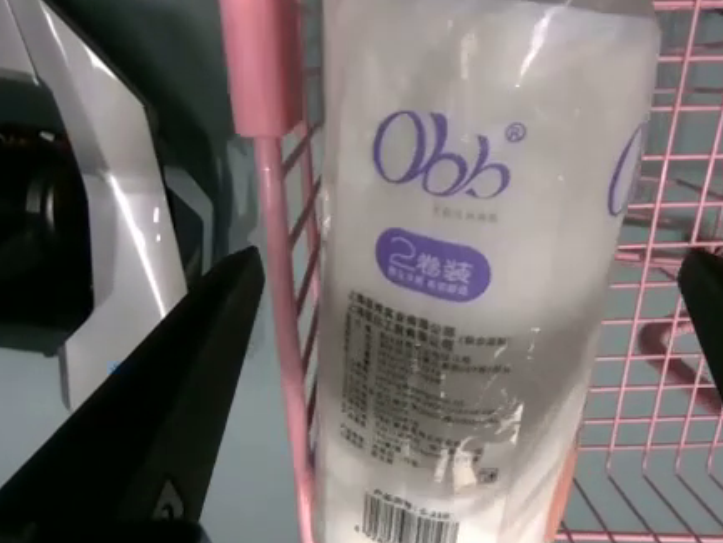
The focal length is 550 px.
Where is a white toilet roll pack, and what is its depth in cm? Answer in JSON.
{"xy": [455, 253], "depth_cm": 10.9}
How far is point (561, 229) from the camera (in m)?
0.11
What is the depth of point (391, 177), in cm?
10.9
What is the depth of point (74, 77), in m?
0.57
